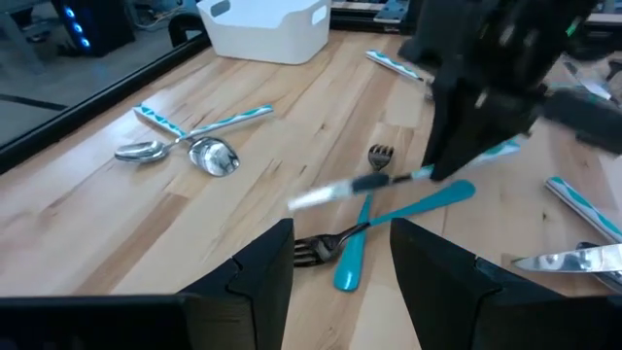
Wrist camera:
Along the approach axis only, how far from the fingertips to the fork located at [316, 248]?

The fork located at [316, 248] is 11.1 cm ahead.

